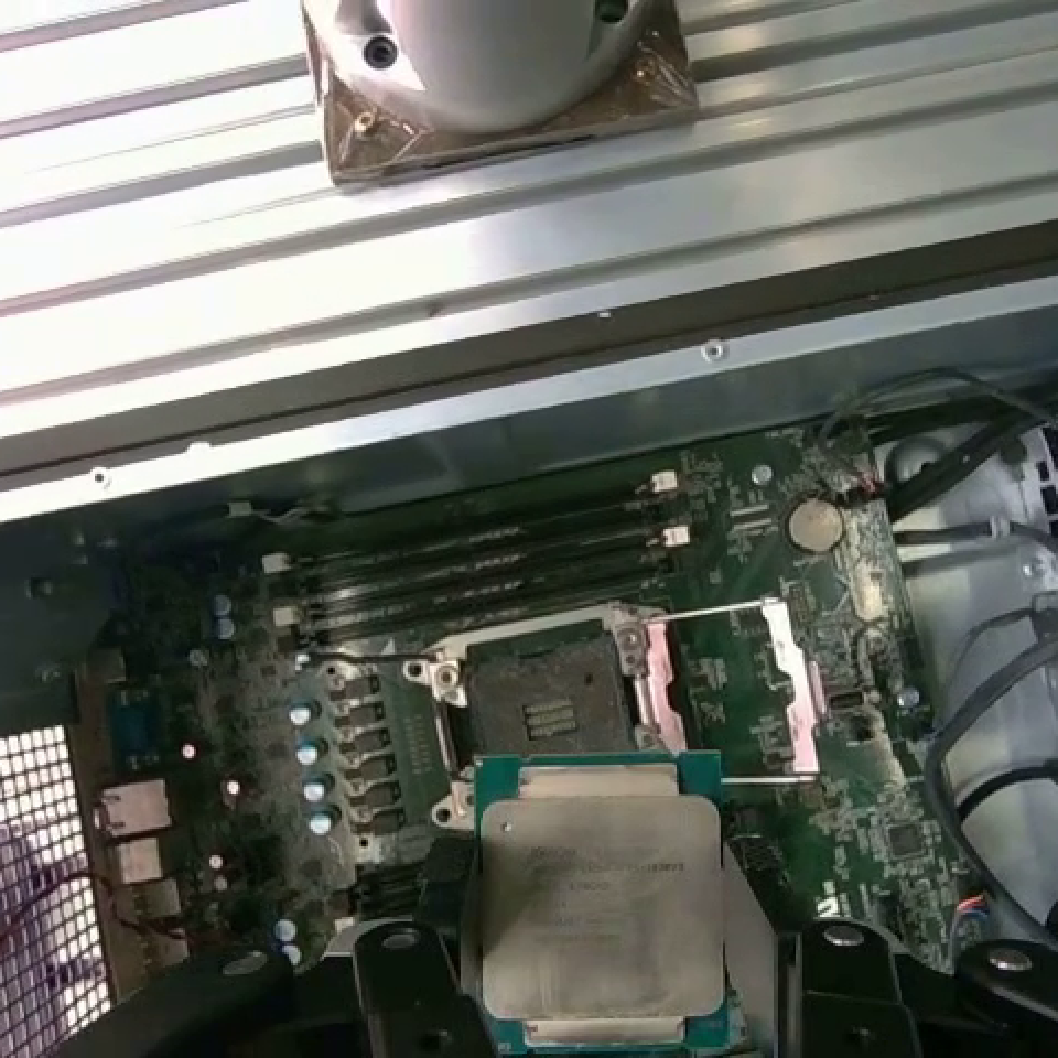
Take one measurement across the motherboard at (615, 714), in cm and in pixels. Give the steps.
True size ≈ 30.6 cm
Edge pixels: (106, 753), (921, 692)
Size in pixels = √((921 − 106)² + (753 − 692)²) = 817 px
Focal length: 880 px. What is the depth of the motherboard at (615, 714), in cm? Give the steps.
Distance = focal length × true size ÷ size in pixels = 880 × 30.6 ÷ 817 = 33.0 cm
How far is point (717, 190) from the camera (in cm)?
37.1
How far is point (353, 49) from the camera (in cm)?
34.5
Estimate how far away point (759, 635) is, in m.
0.334
